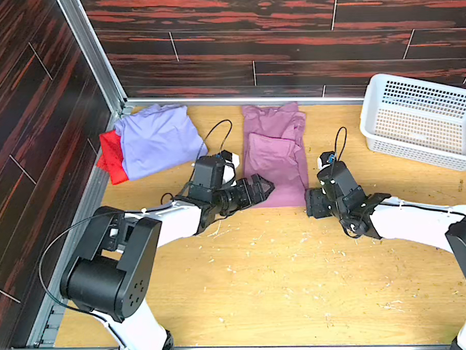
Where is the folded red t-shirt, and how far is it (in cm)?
(110, 157), 105.7 cm
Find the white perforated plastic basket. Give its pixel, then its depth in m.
(431, 123), 1.161 m
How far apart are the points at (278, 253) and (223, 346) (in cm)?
23.3
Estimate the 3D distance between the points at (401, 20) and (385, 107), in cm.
29.0
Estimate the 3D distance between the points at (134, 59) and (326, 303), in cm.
86.7
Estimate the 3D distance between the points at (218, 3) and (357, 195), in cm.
60.1
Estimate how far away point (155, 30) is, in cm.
103.9
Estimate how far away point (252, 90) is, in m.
1.23
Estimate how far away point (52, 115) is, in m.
0.91
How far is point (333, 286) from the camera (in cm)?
86.9
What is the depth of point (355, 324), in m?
0.81
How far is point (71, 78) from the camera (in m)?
1.00
